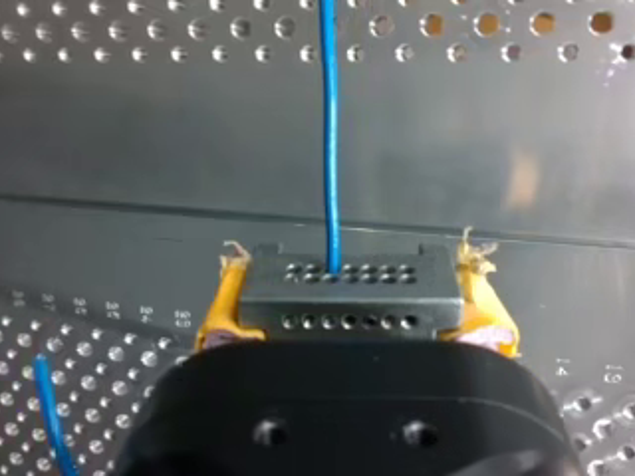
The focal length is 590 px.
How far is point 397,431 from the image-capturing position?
71 mm

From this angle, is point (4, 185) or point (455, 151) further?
point (4, 185)

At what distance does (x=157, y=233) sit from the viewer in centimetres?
29.3

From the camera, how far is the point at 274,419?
7.3 centimetres

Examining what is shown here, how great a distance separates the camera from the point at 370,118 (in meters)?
0.24

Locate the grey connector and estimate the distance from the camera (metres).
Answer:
[346, 290], 0.112 metres

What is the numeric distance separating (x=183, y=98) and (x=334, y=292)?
18.5 cm

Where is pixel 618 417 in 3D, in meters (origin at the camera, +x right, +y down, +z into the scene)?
(0.125, 0.075, 0.241)

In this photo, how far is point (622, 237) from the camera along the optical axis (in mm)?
223

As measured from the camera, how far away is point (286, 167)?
0.26 meters

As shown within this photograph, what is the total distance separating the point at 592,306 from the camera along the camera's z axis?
23.3cm

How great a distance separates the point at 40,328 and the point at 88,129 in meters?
0.12

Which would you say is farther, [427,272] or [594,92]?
[594,92]

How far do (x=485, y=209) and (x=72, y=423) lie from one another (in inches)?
10.28

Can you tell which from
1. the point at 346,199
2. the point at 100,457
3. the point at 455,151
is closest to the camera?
the point at 455,151

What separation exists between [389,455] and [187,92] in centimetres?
22.9

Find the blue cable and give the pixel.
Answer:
[328, 139]

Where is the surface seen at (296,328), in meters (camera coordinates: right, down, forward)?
(-0.004, 0.017, 0.113)

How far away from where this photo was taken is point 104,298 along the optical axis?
314 mm
